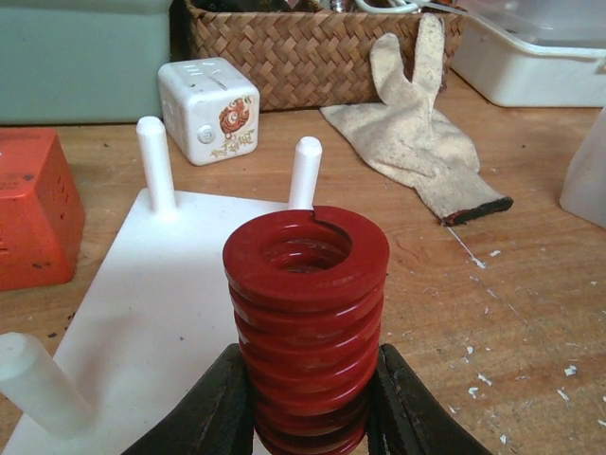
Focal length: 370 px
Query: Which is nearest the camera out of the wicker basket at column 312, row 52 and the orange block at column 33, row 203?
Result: the orange block
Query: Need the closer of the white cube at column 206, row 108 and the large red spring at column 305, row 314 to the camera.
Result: the large red spring
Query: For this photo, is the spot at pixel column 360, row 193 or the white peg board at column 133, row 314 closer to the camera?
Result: the white peg board at column 133, row 314
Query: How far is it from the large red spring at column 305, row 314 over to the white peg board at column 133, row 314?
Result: around 15 cm
